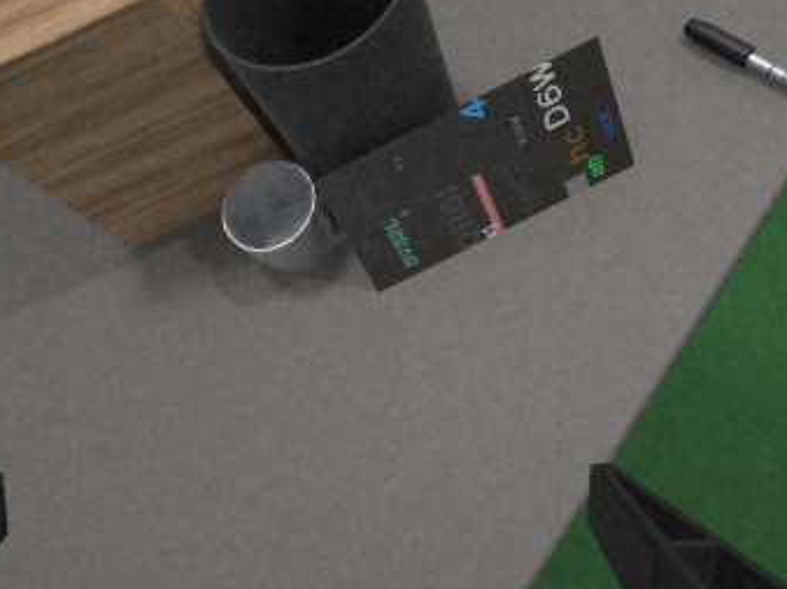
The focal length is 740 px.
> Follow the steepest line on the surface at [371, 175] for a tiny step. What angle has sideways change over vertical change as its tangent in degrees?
30
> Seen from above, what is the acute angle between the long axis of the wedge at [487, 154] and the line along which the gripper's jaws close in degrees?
22
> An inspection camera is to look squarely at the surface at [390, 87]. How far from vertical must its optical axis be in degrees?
90
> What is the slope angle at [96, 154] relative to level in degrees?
90
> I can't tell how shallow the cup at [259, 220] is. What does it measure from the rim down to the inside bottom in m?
0.039
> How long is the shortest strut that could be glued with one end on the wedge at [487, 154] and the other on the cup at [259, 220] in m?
0.007
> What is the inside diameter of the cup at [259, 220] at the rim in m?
0.047
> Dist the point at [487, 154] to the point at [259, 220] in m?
0.131
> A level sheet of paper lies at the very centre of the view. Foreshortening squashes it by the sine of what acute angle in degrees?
67
